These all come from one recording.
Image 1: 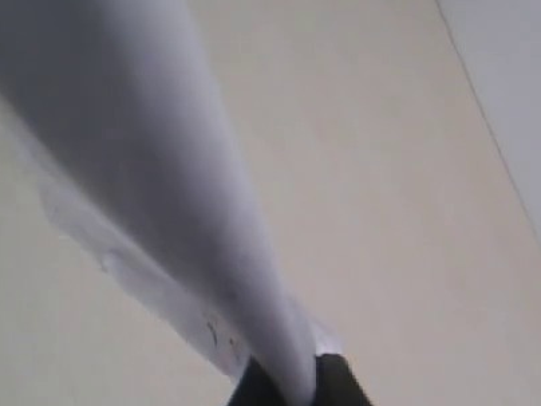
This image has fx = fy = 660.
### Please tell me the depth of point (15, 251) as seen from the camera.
37.9 centimeters

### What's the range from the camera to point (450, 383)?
48.9 centimeters

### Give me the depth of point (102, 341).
38.9 centimeters

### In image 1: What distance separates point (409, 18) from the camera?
54.2 centimeters

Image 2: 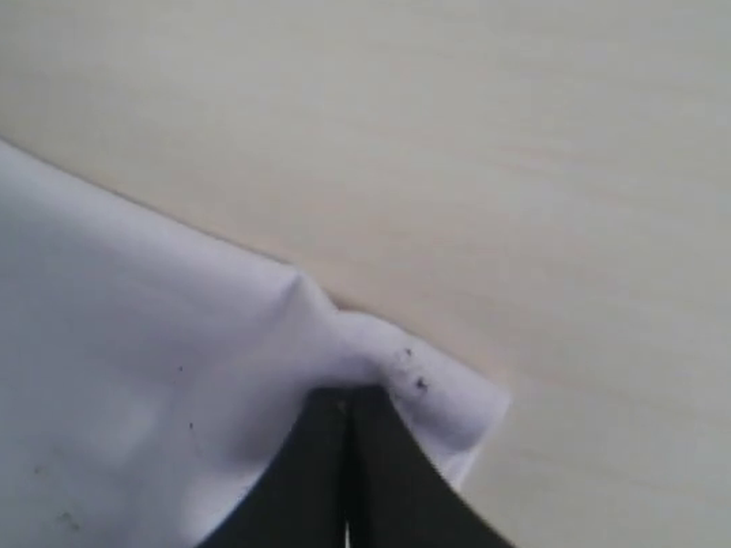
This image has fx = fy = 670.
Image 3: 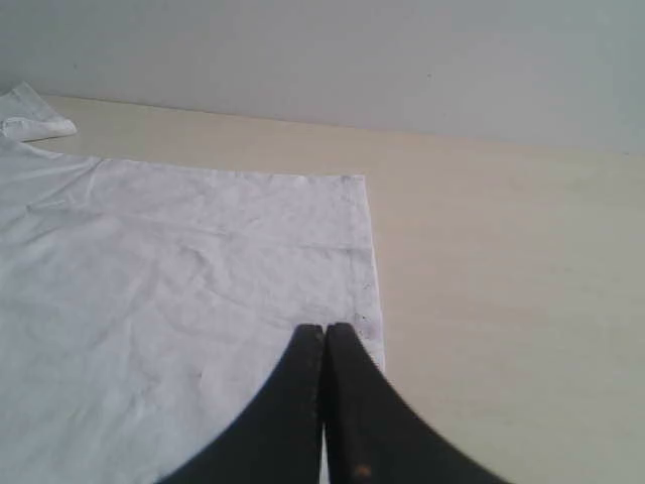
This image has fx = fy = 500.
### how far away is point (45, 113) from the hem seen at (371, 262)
46.3 centimeters

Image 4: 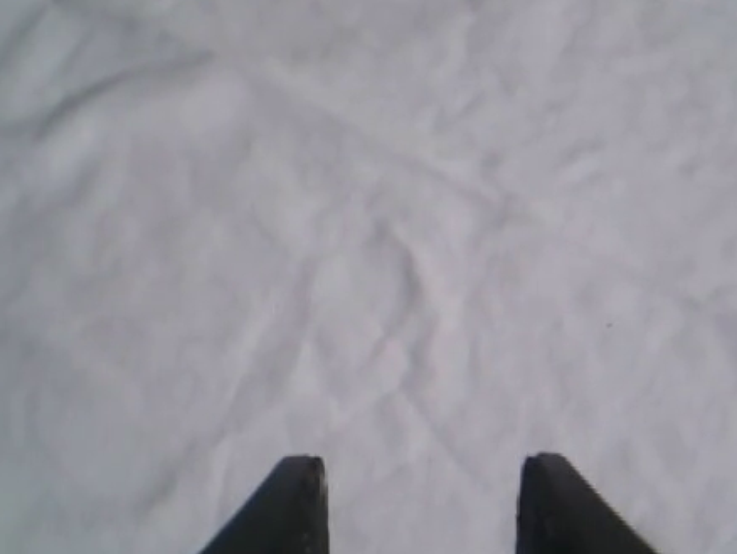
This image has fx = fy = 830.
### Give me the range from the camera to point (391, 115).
29.4 centimeters

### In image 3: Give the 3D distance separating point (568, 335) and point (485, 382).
9.5 centimeters

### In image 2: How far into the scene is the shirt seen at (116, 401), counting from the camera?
13.4 centimeters

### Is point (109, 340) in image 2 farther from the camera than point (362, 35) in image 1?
No

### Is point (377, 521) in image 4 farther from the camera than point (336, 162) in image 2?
Yes

